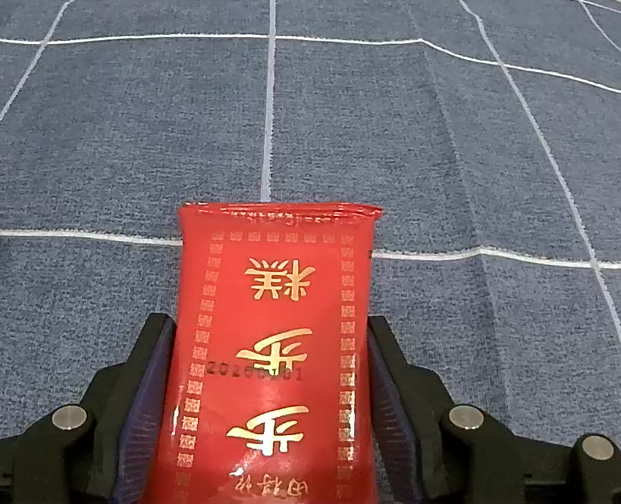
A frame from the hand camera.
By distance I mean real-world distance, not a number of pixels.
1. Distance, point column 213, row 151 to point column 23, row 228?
Roughly 7.5 centimeters.
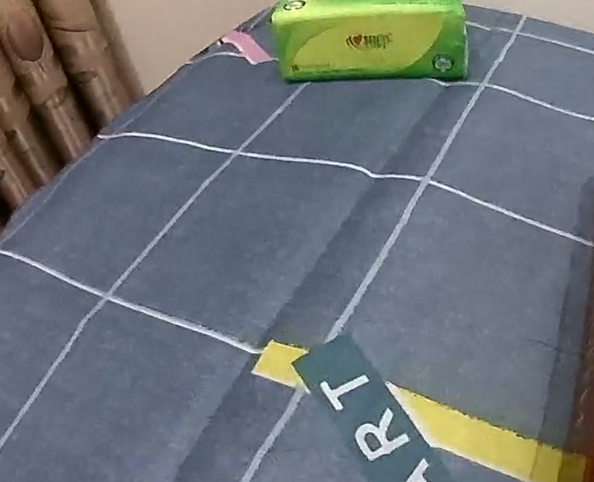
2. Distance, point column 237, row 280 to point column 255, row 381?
Roughly 5.9 centimeters.
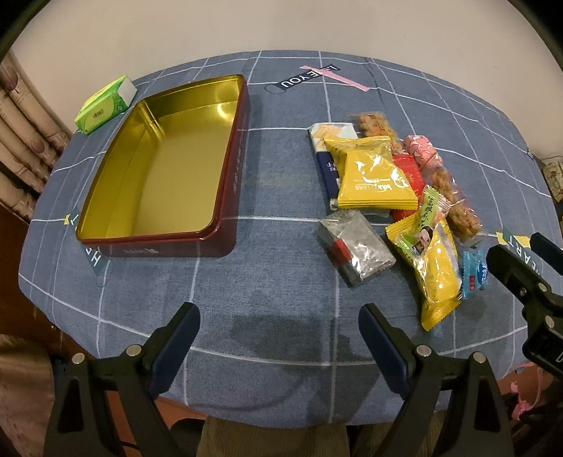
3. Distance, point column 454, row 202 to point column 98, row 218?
Roughly 40.8 centimeters.
